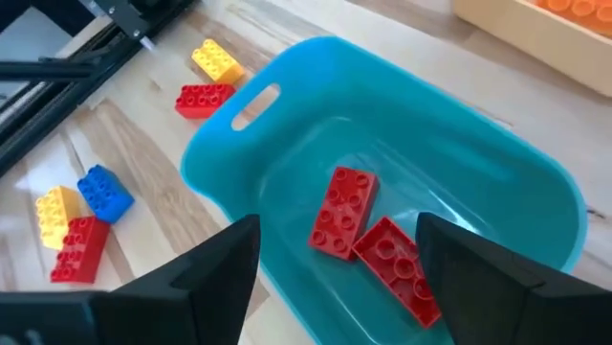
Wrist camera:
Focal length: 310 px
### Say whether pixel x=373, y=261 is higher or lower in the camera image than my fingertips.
Lower.

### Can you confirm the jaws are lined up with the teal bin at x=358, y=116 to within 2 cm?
No.

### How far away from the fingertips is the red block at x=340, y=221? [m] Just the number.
0.109

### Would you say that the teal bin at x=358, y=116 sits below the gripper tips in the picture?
No.

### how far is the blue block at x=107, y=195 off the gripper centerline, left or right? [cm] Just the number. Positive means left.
+21.5

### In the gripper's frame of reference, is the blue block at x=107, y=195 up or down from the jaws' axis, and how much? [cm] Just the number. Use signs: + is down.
+7.5

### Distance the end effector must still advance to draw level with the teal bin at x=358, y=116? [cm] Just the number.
16.4

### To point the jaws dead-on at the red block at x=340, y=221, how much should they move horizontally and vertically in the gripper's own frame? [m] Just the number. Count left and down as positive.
-0.011, +0.053

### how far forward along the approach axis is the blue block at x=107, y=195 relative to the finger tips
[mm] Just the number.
185

